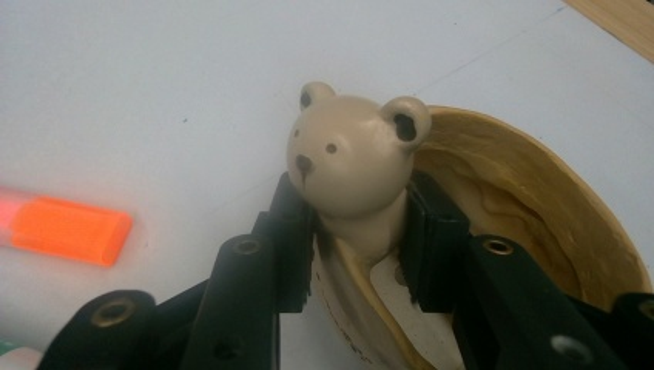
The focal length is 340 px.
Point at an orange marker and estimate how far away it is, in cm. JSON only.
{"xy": [60, 227], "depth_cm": 14.0}
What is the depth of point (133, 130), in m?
0.180
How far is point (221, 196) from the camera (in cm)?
16.6
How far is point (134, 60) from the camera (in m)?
0.202
